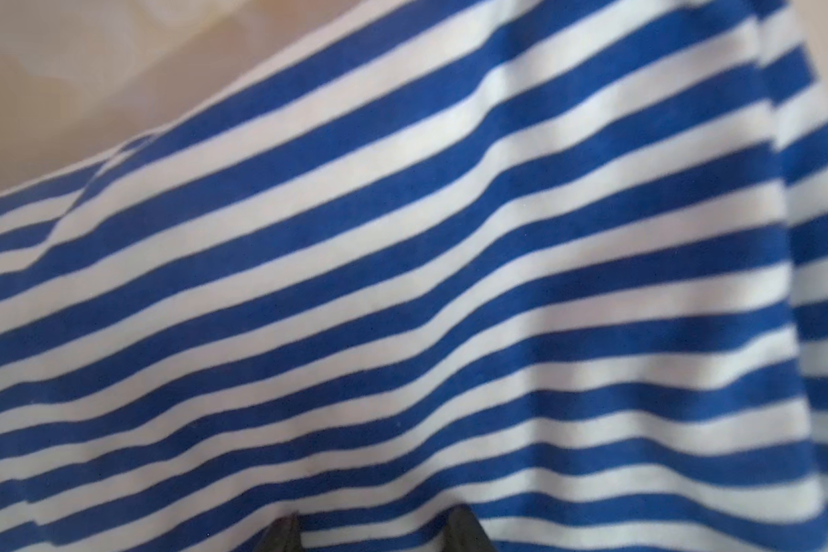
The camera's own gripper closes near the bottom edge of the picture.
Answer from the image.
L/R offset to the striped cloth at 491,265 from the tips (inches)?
Probably 1.0 inches right.
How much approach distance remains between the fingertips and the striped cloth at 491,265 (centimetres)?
1.5 centimetres ahead.
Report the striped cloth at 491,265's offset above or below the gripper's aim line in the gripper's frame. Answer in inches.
It's 2.1 inches up in the gripper's frame.
